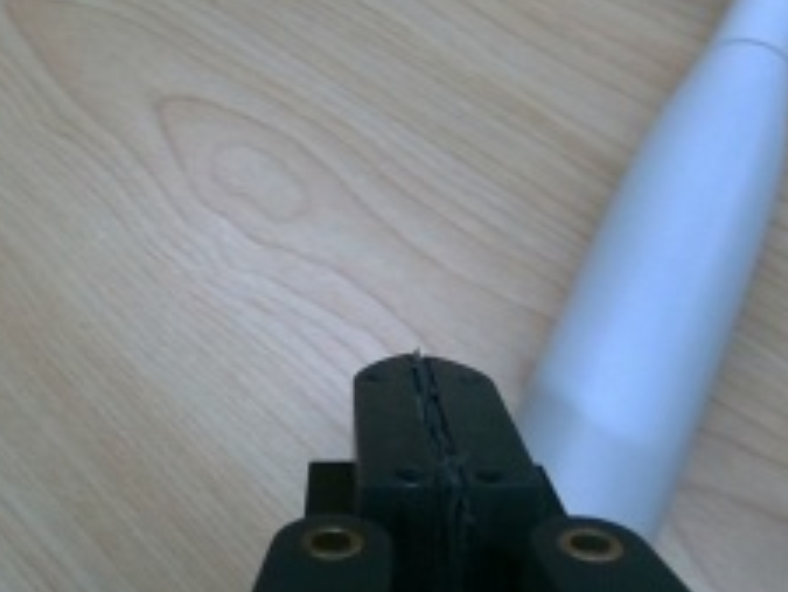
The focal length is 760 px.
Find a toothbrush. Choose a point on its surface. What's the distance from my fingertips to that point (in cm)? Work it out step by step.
Where the fingertips would meet: at (412, 415), depth ~ 11.2 cm
Toothbrush: at (625, 376), depth ~ 10.1 cm
Ahead = object depth - fingertip depth = 10.1 - 11.2 = -1.1 cm
Right of the fingertips ~ 2.7 cm
Down from the fingertips ~ -0.6 cm
Straight-line distance = sqrt(ahead**2 + right**2 + down**2) = sqrt((-1.1)**2 + 2.7**2 + (-0.6)**2) = 3.0 cm
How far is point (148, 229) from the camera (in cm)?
15.2
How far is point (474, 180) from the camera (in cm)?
14.6
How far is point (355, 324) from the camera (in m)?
0.138
